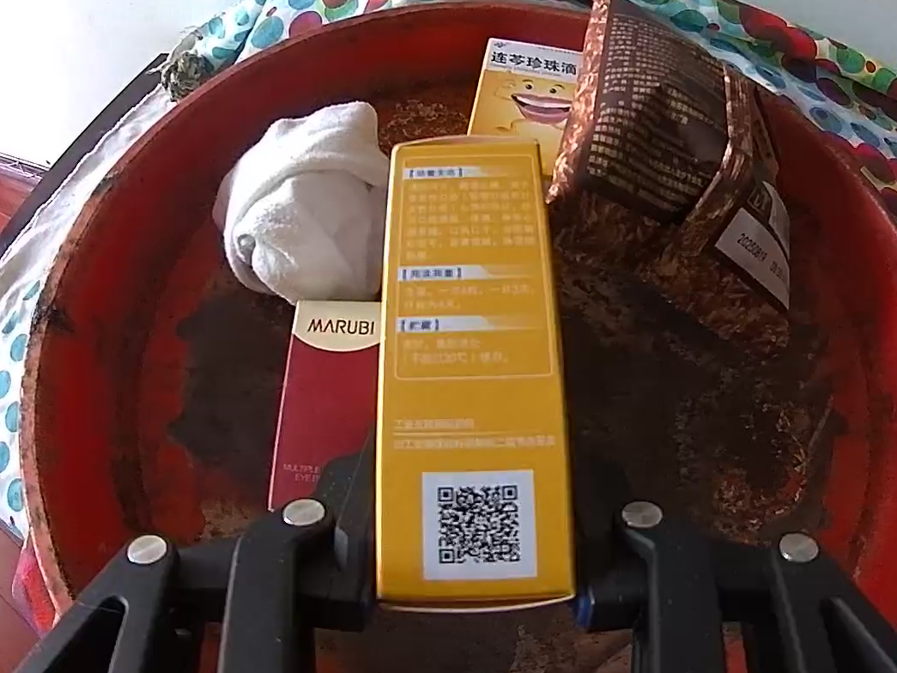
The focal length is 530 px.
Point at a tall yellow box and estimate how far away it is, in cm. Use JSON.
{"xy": [473, 366], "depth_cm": 8.4}
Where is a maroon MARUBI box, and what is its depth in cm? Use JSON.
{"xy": [326, 391], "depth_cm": 13.2}
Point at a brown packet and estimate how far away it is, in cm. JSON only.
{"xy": [653, 135], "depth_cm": 14.5}
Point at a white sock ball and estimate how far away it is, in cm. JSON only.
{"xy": [310, 215], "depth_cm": 14.5}
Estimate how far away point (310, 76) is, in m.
0.220
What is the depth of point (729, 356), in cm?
17.6
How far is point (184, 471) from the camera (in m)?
0.141
